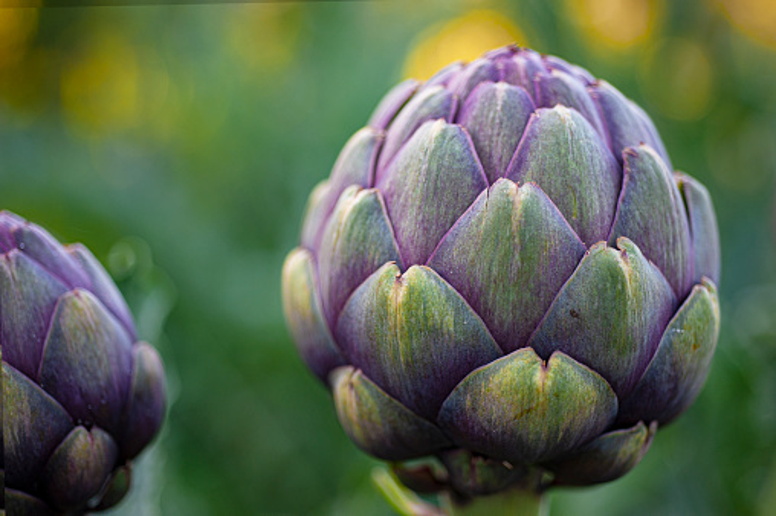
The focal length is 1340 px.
how far away is the spot at pixel (613, 141) from the purple and green artichoke @ (506, 280)
Roughly is fine. Use a full sentence. The estimated distance from the spot at pixel (613, 141) to the purple and green artichoke @ (506, 280) is 4 cm.
Depth estimate for the purple and green artichoke @ (506, 280), please. Roughly is fine. Use a full sentence. Looking through the camera, the purple and green artichoke @ (506, 280) is about 29 cm away.
The spot at pixel (118, 370) — depth? Roughly is fine. Use a full sentence. The distance from the camera to the spot at pixel (118, 370) is 30 cm.
What's the camera's distance to the spot at pixel (613, 141)? Roughly is fine. Use a full sentence. The spot at pixel (613, 141) sits 30 cm from the camera.
I need the actual distance from the spot at pixel (118, 370) to the spot at pixel (602, 177), not the on-screen one. Roughly is fine. Use a full sentence. The direct distance between the spot at pixel (118, 370) and the spot at pixel (602, 177) works out to 12 cm.
